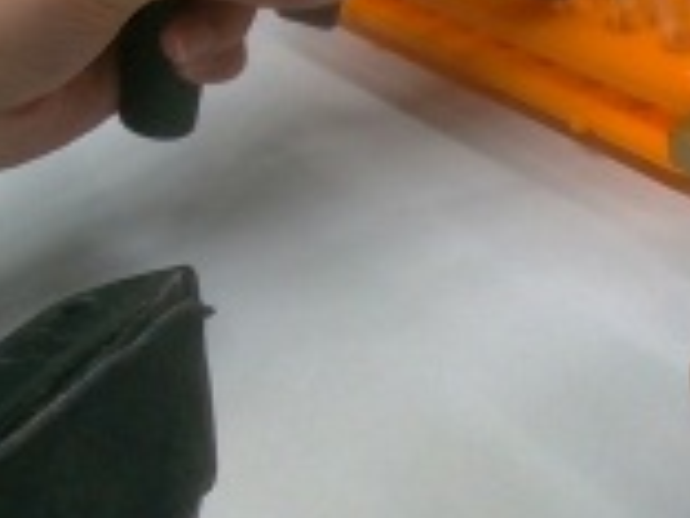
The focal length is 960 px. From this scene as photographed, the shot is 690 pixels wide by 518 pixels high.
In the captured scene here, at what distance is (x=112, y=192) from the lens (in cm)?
38.7

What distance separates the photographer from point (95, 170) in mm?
402

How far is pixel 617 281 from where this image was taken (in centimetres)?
26.8

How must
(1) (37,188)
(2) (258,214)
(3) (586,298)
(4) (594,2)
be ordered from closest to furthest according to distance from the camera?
(3) (586,298) < (4) (594,2) < (2) (258,214) < (1) (37,188)

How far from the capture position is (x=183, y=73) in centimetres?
30.6

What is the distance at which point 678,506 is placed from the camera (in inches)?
8.28

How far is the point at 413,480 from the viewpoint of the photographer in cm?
24.3

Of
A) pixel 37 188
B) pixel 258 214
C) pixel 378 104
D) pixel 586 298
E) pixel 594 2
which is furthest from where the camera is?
pixel 37 188

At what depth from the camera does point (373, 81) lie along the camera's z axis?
39.3 cm

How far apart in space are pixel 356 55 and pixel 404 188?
0.334 ft

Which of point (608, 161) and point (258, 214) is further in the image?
point (258, 214)

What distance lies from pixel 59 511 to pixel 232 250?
26.6cm

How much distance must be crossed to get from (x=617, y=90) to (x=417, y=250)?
0.080 metres

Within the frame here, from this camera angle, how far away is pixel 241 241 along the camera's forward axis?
0.339 metres

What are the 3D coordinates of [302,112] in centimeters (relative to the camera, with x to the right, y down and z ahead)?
(-1.4, -5.7, 38.9)

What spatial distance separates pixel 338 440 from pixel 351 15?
0.683 ft

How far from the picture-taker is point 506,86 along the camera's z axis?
33.2 centimetres

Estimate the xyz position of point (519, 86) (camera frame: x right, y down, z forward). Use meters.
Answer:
(0.060, -0.059, 0.324)

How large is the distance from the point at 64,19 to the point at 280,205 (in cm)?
10.4

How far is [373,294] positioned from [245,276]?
47 millimetres

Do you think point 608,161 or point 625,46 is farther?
point 608,161

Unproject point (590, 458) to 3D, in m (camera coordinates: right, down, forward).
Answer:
(0.060, 0.049, 0.229)

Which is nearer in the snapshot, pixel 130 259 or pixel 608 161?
pixel 608 161
